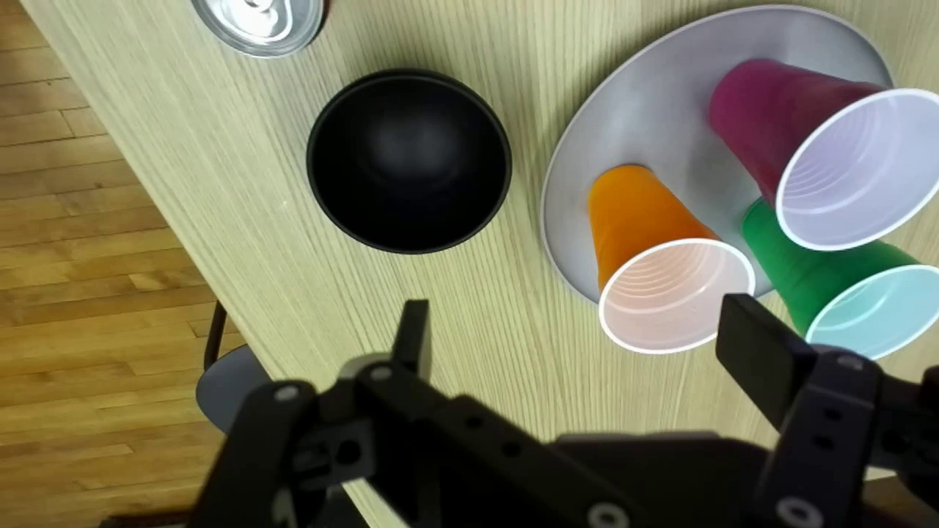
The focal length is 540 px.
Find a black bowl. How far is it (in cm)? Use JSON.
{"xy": [408, 161], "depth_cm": 36.8}
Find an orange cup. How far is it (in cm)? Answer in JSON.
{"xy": [645, 221], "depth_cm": 32.4}
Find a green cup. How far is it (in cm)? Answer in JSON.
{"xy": [792, 257], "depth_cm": 37.7}
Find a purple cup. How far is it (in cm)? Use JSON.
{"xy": [770, 125], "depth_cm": 29.8}
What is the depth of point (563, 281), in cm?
46.9
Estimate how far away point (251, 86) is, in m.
0.34
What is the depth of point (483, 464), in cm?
8.2
